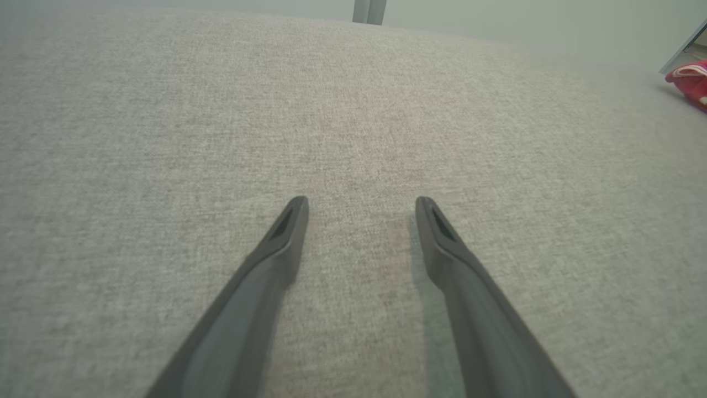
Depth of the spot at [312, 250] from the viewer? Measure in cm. 9.2 cm.
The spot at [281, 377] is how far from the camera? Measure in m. 0.070 m.
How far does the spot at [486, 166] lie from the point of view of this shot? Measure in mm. 132 mm.
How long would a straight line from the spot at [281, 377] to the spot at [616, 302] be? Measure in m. 0.122 m.
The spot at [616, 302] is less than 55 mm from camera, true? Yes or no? No.
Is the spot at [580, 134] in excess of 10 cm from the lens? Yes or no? Yes.
